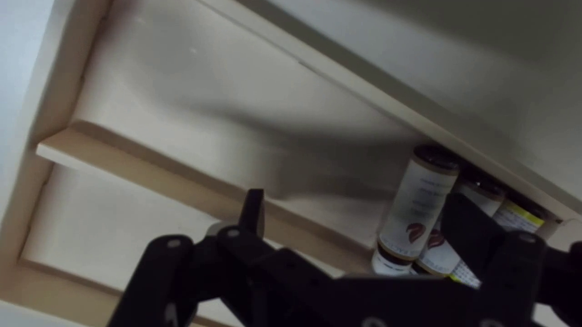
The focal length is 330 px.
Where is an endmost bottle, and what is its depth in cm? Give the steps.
Location: (418, 205)
Opposite edges: (392, 204), (435, 222)
Size in pixels = √((435 − 392)² + (222 − 204)²) = 47 px
Actual size ≈ 2.3 cm
Distance = focal length × actual size / size in pixels = 330 × 2.3 / 47 = 16.1 cm
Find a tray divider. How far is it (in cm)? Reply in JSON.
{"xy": [150, 170], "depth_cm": 16.1}
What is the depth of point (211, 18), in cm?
13.8
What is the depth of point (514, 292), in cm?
8.2
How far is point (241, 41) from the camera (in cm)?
14.3
